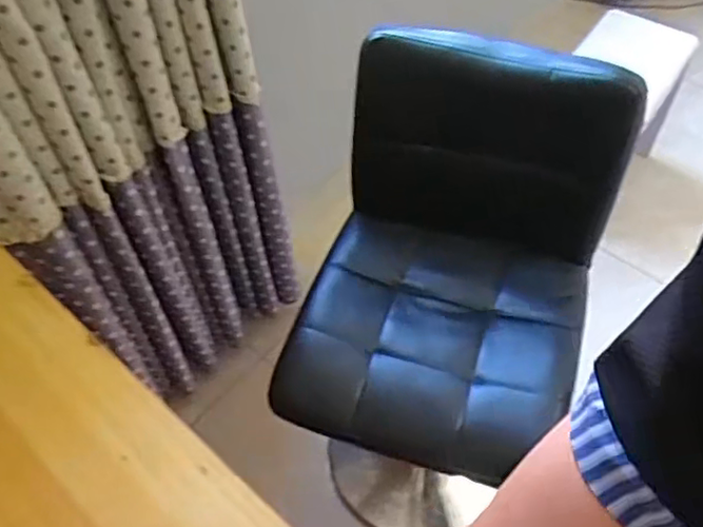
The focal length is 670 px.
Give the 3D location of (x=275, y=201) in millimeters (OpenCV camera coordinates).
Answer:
(-154, -127, 1369)

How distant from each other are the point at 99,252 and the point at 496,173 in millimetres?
670

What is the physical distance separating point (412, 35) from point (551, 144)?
0.278m

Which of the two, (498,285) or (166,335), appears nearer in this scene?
(498,285)

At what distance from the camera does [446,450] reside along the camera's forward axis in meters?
0.962

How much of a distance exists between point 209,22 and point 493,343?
26.21 inches

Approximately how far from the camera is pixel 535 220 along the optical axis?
111.6 centimetres

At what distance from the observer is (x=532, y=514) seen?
1.113 feet

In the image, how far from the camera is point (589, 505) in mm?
332

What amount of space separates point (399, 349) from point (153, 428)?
446 millimetres

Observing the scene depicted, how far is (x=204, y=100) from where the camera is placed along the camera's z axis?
110.8 cm

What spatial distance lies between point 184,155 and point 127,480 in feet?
1.954

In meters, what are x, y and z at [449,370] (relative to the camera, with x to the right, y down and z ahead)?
(0.151, 0.163, 1.024)

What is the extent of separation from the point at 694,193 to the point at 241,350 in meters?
1.407

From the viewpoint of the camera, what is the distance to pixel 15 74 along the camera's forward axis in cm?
82.4

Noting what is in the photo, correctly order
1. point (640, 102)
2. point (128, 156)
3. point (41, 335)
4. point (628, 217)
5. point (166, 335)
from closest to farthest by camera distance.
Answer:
1. point (41, 335)
2. point (640, 102)
3. point (128, 156)
4. point (166, 335)
5. point (628, 217)

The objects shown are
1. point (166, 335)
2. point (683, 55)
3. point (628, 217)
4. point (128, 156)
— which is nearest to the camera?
point (128, 156)

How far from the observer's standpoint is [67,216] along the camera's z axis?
1031mm

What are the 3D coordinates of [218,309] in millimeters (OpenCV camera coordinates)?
(-295, 101, 1503)

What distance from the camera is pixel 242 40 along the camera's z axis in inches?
41.22

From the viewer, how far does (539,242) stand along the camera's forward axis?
1.134 m

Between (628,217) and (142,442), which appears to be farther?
(628,217)

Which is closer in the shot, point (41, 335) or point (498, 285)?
point (41, 335)
